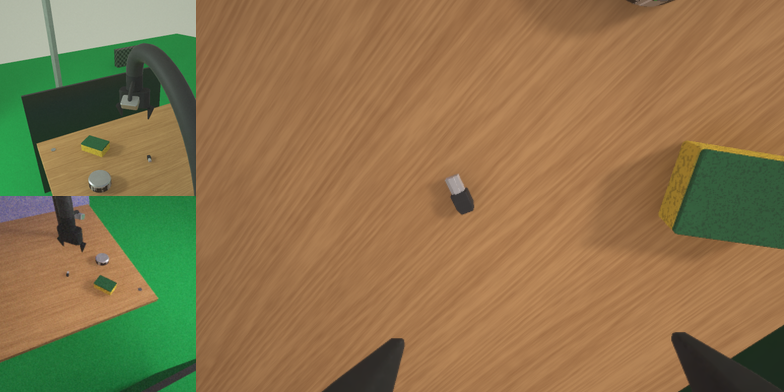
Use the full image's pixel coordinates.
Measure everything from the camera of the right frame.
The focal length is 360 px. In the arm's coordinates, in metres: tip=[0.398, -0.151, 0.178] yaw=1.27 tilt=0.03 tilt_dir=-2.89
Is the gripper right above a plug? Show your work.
Plug: at (460, 194)
Where the gripper would land: (526, 177)
Error right in the picture ~ -0.058 m
Error up in the picture ~ -0.013 m
Picture right, in the arm's axes = (cos(yaw), sin(yaw)) = (cos(1.27), sin(1.27)) = (0.296, 0.955)
Picture up, in the arm's axes = (-sin(yaw), cos(yaw)) = (-0.955, 0.296)
Move = error right * picture right + error up * picture up = -0.058 * (0.296, 0.955) + (-0.013) * (-0.955, 0.296) = (-0.005, -0.059) m
New position = tip + move = (0.398, -0.151) + (-0.005, -0.059) = (0.393, -0.210) m
Distance to move = sqrt((-0.005)**2 + (-0.059)**2) = 0.059 m
Lined up (within 0.02 m)? 0.059 >= 0.02, so no
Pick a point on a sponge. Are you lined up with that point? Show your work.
Sponge: at (744, 194)
Where the gripper would land: (526, 177)
Error right in the picture ~ 0.174 m
Error up in the picture ~ -0.005 m
Picture right, in the arm's axes = (cos(yaw), sin(yaw)) = (cos(1.27), sin(1.27)) = (0.296, 0.955)
Picture up, in the arm's axes = (-sin(yaw), cos(yaw)) = (-0.955, 0.296)
Move = error right * picture right + error up * picture up = 0.174 * (0.296, 0.955) + (-0.005) * (-0.955, 0.296) = (0.056, 0.165) m
New position = tip + move = (0.398, -0.151) + (0.056, 0.165) = (0.454, 0.014) m
Distance to move = sqrt(0.056**2 + 0.165**2) = 0.174 m
Lined up (within 0.02 m)? 0.174 >= 0.02, so no
